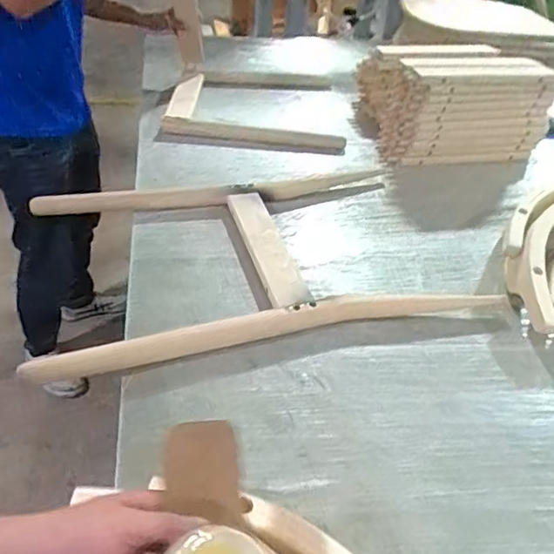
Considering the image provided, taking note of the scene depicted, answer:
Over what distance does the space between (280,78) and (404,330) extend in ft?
3.53

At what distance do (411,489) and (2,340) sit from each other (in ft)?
4.88

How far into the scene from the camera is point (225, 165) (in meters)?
1.18

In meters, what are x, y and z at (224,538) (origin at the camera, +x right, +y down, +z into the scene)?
(-0.035, 0.175, 0.365)

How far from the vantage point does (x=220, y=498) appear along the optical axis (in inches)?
16.34

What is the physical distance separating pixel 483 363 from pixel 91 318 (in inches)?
58.11

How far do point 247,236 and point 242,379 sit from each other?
0.33 m

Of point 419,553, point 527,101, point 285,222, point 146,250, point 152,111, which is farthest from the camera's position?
point 152,111

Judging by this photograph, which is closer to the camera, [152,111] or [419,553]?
[419,553]

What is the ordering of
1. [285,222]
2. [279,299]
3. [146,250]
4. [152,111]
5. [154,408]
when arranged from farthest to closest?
[152,111], [285,222], [146,250], [279,299], [154,408]

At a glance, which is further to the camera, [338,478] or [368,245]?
[368,245]

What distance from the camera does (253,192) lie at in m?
1.03

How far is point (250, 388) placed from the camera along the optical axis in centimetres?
69.9

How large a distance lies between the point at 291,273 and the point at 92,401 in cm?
101.2

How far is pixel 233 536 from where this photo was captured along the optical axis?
14.40 inches

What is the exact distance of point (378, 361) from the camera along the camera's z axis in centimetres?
75.1

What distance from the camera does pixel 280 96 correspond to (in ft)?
5.06

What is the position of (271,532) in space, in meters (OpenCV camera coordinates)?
(-0.005, 0.226, 0.483)

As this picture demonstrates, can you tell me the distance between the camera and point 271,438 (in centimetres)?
64.0

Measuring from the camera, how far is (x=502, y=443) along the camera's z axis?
0.66 m

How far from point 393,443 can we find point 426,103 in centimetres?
79.7

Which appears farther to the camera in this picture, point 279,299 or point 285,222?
point 285,222

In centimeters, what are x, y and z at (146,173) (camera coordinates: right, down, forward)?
(-27.1, -21.5, 114.0)
